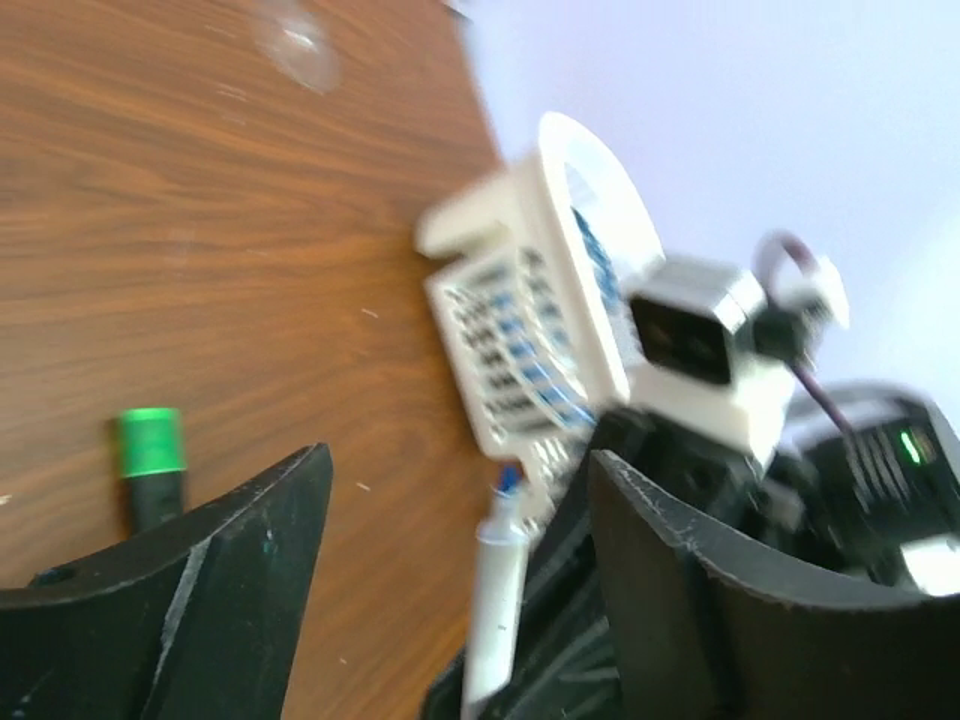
the black marker distance from fingertips (metres):
0.202
depth reading for the white blue-tipped pen (metres):
0.158
the white basket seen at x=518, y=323 horizontal side vs hand:
right
the white blue-tipped pen lateral offset from jaws (metres; positive means left):
-0.010
the green cap side-to-side offset relative to the gripper (metres; count left as positive):
0.155
